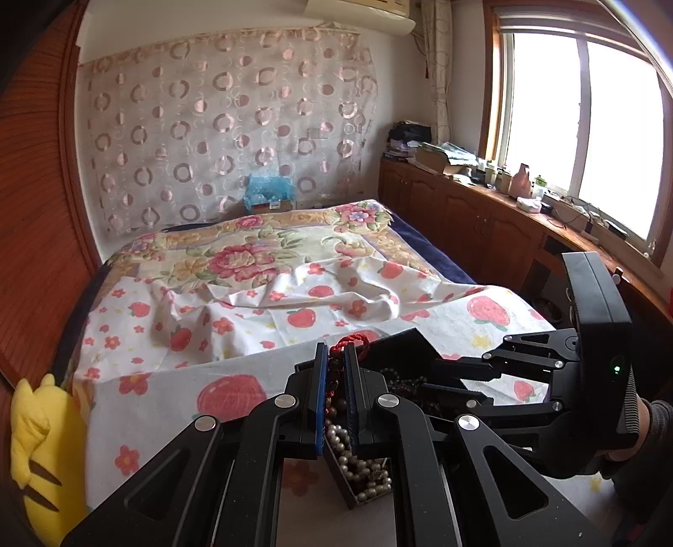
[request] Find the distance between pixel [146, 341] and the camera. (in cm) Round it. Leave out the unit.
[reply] 57
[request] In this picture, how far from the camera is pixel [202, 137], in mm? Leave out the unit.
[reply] 1418
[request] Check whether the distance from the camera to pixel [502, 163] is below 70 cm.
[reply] no
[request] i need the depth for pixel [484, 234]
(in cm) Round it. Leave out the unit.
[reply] 132
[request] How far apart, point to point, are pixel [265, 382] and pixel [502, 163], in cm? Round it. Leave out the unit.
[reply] 215
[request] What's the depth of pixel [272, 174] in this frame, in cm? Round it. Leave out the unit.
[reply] 183
